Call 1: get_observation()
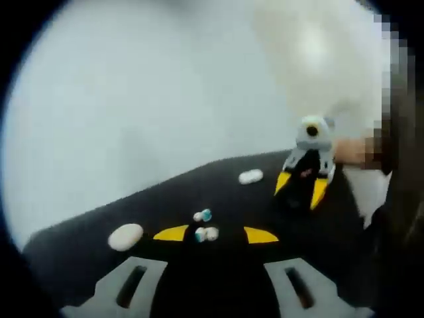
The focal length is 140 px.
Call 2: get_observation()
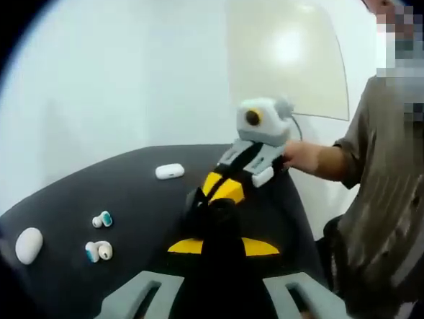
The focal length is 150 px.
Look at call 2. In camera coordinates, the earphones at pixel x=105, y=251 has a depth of 9.3 cm.
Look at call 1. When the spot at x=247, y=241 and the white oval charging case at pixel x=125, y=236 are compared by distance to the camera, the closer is the spot at x=247, y=241.
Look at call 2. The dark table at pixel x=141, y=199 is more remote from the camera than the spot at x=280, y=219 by 6.6 cm.
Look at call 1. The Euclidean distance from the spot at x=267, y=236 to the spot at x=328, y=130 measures 22.8 cm.
